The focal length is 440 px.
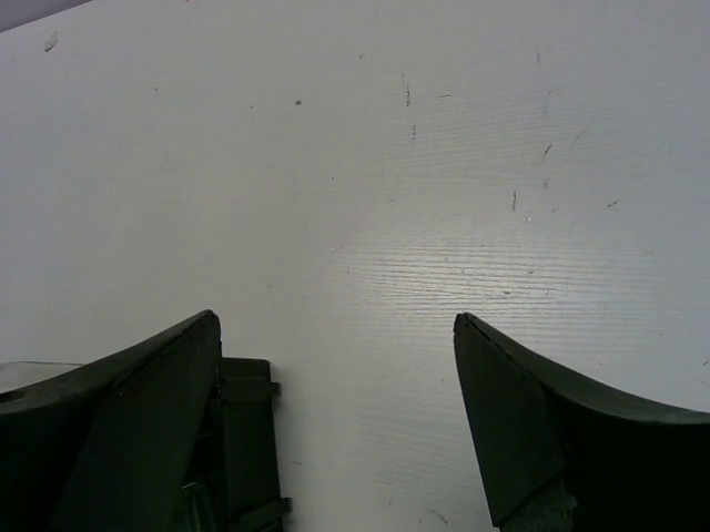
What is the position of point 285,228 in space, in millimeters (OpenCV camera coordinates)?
(-63, -40, 395)

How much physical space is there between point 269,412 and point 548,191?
0.27 meters

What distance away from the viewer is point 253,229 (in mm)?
409

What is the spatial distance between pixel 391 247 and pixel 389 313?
5.3 centimetres

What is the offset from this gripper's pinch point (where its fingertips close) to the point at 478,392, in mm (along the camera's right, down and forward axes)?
(41, 17, -28)

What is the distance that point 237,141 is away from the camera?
0.44m

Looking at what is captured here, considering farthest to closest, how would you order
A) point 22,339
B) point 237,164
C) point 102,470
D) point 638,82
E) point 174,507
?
point 22,339 → point 237,164 → point 638,82 → point 174,507 → point 102,470

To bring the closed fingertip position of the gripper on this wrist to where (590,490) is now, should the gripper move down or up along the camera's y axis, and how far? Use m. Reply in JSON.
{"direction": "down", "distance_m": 0.017}

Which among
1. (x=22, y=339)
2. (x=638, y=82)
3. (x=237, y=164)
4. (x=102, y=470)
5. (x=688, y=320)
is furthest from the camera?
(x=22, y=339)

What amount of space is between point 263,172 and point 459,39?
8.28 inches

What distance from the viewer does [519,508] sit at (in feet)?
0.30

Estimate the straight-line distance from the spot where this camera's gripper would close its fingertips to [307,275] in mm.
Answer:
229

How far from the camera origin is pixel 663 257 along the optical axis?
27.4 cm

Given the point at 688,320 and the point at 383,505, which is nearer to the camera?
the point at 688,320

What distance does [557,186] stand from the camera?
30.9 cm

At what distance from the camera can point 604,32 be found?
0.32m

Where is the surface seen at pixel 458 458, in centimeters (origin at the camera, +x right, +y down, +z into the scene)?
(7.1, 12.8, 29.8)

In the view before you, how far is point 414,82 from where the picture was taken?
0.37 meters

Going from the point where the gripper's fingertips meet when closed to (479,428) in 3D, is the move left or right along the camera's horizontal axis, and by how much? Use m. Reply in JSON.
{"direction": "right", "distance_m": 0.041}

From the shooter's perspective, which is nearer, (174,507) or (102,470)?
(102,470)

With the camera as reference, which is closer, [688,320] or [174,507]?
[174,507]

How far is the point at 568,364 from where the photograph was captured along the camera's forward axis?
28.3cm

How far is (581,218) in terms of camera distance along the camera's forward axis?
0.30m

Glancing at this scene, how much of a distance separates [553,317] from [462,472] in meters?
0.12

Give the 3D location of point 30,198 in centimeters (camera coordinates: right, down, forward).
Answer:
(-43.0, -9.8, 56.8)

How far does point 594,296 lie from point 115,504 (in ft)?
0.95
